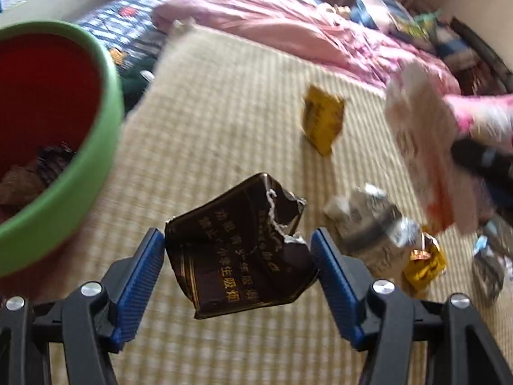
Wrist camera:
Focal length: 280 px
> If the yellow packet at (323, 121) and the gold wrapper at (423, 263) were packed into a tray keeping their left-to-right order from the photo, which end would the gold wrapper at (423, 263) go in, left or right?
right
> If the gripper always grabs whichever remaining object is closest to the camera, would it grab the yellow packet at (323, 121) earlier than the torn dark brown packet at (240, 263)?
no
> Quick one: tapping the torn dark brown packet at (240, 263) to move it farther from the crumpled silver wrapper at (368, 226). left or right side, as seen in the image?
right
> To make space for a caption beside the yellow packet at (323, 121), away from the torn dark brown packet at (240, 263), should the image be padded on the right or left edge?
right
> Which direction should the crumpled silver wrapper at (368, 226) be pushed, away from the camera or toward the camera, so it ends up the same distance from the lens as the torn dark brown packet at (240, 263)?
toward the camera
